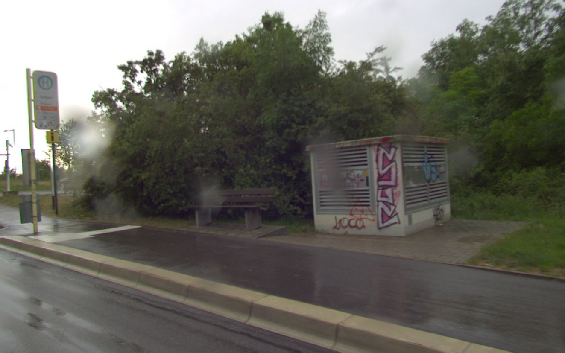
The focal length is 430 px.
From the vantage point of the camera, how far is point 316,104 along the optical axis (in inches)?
447

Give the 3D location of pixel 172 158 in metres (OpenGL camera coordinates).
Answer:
(-2.70, 0.42, -10.24)

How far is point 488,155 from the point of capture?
17.7 m

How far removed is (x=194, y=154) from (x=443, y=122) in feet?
45.6

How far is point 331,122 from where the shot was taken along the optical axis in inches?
420

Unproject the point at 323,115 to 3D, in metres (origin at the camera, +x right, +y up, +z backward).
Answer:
(0.97, 1.41, -10.29)

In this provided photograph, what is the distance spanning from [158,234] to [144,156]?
230 centimetres

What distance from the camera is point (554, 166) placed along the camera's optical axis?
1511 centimetres

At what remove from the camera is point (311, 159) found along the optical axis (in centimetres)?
932

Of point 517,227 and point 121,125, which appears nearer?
point 517,227

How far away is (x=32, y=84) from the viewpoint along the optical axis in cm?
930

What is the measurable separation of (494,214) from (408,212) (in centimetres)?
317

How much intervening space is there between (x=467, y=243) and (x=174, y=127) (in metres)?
7.64

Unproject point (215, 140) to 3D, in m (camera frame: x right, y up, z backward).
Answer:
(-1.70, 0.87, -10.60)

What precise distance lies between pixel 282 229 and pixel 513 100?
17.2m

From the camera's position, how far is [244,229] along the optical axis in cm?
826

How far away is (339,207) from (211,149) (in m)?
3.73

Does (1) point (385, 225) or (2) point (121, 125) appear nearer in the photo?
(1) point (385, 225)

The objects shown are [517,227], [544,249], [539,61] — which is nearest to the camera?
[544,249]

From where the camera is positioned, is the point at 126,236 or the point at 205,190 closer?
the point at 205,190

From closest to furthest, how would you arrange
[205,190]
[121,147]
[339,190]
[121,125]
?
1. [339,190]
2. [205,190]
3. [121,147]
4. [121,125]

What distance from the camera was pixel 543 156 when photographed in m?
15.0

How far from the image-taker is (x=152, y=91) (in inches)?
581
